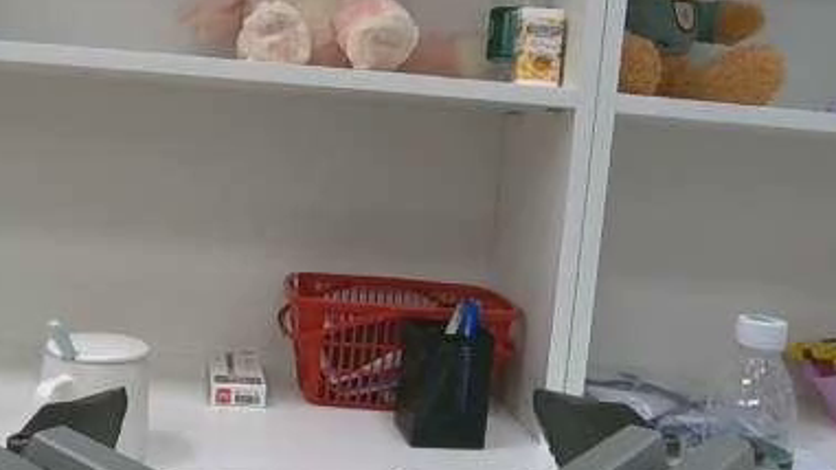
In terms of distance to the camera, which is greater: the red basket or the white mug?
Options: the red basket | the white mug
the red basket
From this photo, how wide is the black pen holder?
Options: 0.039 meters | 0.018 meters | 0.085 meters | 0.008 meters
0.085 meters
